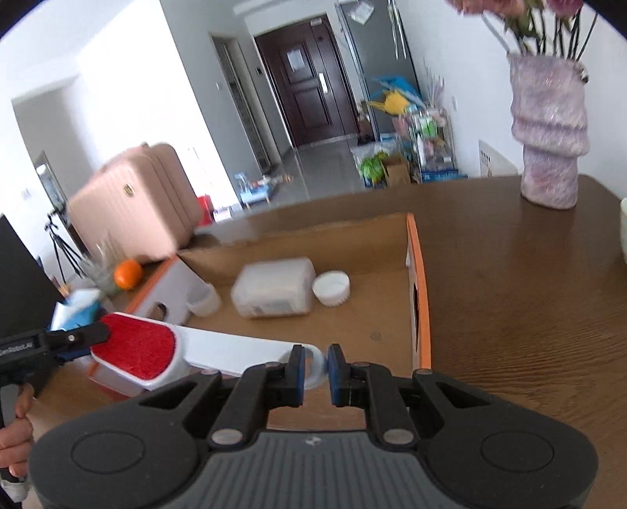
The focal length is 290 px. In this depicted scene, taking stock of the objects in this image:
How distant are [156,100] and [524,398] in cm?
315.7

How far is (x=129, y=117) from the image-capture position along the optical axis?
220.7 cm

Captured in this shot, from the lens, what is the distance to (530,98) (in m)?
0.253

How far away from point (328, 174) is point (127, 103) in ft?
7.794

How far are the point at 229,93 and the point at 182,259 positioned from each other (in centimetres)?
325.2

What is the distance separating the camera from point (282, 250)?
0.344 metres

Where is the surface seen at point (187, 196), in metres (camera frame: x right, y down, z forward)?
(-0.271, -0.183, 0.560)

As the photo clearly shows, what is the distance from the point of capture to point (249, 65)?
3.172 metres

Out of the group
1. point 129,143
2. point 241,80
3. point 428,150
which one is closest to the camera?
point 428,150

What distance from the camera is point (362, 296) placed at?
31.2 centimetres

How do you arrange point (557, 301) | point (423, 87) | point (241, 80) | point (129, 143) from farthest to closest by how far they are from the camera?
point (241, 80) → point (129, 143) → point (423, 87) → point (557, 301)

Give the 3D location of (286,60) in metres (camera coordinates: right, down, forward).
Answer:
(-0.432, -3.354, 3.454)

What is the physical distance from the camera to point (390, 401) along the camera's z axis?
71 mm

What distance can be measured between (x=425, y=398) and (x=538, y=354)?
7.96 inches

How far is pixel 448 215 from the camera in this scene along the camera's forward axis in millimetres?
389

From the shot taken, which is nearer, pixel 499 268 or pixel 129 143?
pixel 499 268

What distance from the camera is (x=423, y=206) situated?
1.404 feet

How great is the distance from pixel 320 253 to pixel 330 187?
2554 millimetres

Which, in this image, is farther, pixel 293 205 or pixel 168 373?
pixel 293 205

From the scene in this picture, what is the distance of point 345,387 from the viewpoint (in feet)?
0.294

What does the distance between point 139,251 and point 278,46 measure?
4.461m

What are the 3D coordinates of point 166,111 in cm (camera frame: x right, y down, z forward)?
(-142.7, -164.7, 217.1)

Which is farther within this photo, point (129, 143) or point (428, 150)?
point (129, 143)
